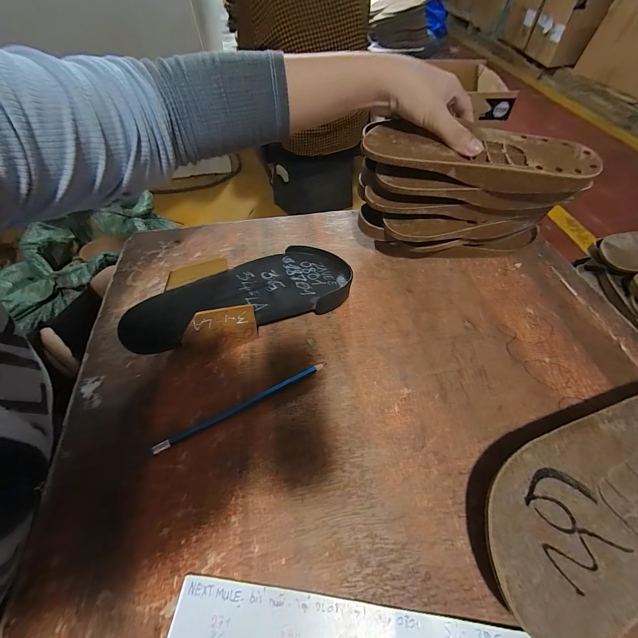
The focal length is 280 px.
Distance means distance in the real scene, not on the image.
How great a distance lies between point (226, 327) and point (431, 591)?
25.9cm

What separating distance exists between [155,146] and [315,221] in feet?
0.741

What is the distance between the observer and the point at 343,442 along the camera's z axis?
250 millimetres

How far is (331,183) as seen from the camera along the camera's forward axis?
118.7 cm

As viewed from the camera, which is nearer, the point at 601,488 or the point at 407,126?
the point at 601,488

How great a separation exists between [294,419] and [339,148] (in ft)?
3.532

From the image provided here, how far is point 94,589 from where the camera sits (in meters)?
0.201

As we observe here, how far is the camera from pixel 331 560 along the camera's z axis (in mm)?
206

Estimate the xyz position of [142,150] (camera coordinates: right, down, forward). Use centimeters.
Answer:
(-15.1, -14.4, 24.2)

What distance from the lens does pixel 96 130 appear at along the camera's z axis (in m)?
0.206

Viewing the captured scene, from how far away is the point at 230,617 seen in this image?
19.1 cm

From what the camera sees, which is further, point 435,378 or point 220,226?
point 220,226

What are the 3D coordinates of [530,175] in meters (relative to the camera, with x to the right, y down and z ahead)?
(0.210, -0.142, 0.281)

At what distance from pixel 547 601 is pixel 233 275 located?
358 millimetres

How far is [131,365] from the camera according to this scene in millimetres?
298

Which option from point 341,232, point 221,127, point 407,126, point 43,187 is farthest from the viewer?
point 341,232

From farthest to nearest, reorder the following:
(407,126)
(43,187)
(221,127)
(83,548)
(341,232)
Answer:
(341,232) > (407,126) > (221,127) > (83,548) > (43,187)

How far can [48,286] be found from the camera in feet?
1.808

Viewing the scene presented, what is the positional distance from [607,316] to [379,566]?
358 mm

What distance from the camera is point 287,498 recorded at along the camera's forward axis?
0.750ft

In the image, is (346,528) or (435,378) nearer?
(346,528)

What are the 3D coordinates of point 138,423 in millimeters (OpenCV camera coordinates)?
(-169, 97, 264)

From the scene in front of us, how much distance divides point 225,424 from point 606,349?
1.304 feet
